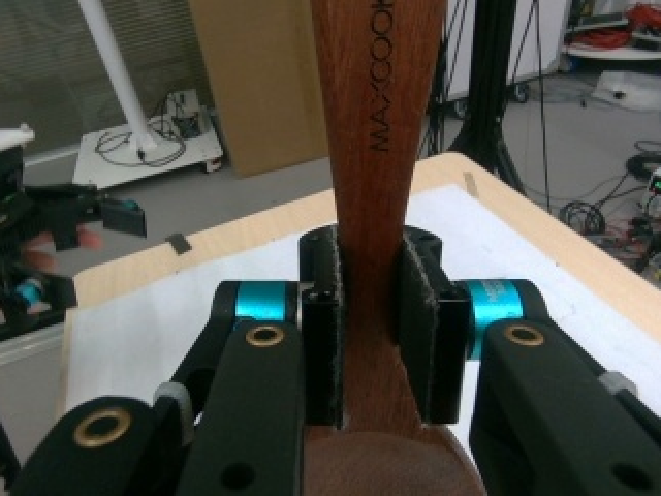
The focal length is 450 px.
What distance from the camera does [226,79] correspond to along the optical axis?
5.670 feet

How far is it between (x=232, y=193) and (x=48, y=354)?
0.911 meters

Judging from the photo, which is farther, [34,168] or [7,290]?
[34,168]

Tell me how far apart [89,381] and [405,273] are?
1.442 ft

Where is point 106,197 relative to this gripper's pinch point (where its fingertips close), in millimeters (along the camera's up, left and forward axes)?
(49, 195, 260)

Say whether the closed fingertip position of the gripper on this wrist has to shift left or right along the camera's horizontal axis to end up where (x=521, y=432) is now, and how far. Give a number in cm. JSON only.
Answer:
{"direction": "right", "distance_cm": 1.7}

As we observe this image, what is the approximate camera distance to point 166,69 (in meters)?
2.261

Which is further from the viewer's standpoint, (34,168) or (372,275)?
(34,168)

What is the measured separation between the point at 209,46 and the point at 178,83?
2.540 feet

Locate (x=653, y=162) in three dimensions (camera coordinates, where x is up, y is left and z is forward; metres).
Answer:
(0.329, -1.236, 1.736)

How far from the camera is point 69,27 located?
209.7 centimetres

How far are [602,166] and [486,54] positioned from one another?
0.843m

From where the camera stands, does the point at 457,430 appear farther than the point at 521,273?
No

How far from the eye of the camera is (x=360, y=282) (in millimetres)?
92

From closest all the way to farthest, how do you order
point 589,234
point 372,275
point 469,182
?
point 372,275, point 469,182, point 589,234

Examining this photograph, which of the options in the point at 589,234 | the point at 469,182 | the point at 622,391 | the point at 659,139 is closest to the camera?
the point at 622,391

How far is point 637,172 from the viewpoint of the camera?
1.710m

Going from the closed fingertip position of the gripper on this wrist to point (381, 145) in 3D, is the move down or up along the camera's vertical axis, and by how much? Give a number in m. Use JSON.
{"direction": "up", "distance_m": 0.023}

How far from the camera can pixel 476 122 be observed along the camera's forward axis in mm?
1376

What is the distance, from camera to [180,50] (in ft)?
7.326

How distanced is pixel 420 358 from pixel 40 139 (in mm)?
2812

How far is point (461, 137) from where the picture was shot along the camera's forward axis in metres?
1.436

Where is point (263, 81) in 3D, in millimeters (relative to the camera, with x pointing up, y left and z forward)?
(658, 267, 1768)

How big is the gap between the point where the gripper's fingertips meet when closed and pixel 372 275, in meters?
0.022

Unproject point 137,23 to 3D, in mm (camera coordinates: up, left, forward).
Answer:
(1067, 920, 2099)

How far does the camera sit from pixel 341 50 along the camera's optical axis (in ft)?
0.227

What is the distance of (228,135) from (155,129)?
0.646 meters
